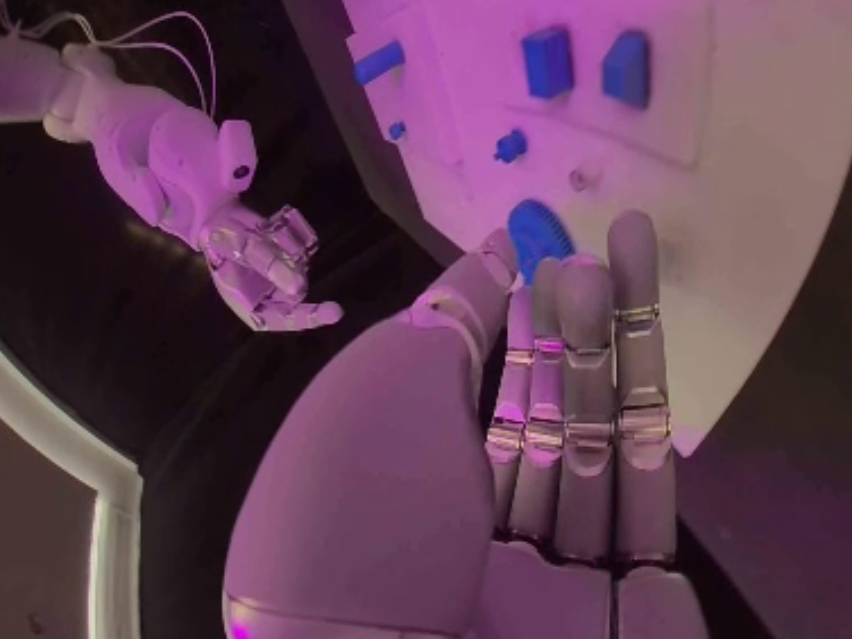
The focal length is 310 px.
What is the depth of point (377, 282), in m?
0.89
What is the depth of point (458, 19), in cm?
14.5
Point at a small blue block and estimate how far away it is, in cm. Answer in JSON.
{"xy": [549, 73], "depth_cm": 10.4}
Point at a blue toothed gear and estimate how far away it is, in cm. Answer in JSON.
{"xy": [538, 234], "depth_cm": 20.1}
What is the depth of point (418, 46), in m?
0.18
